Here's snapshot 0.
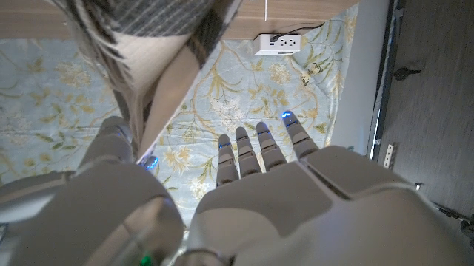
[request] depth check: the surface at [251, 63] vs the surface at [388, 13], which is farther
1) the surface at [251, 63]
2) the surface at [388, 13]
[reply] 2)
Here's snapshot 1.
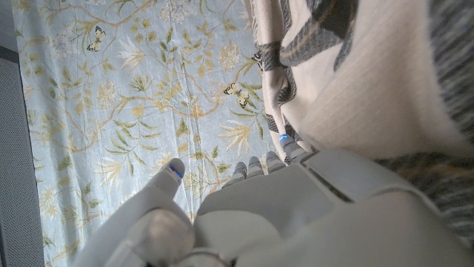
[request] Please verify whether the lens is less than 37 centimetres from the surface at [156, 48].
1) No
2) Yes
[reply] 1)
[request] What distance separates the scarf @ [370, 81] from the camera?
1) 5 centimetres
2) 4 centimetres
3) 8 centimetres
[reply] 3)
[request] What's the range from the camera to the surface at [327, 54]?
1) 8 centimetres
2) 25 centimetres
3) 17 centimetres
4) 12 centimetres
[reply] 3)
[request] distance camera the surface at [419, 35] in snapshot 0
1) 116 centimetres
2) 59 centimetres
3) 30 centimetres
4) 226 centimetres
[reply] 1)
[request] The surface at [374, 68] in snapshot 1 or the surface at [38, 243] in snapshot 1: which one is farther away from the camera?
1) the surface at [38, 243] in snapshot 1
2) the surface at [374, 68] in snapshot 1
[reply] 1)
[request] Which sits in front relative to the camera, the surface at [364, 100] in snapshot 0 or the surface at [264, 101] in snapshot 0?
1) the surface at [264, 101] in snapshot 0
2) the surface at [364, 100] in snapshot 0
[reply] 1)
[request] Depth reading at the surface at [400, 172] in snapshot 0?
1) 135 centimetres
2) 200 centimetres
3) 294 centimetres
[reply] 1)
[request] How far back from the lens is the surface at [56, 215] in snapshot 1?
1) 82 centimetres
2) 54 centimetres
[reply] 2)
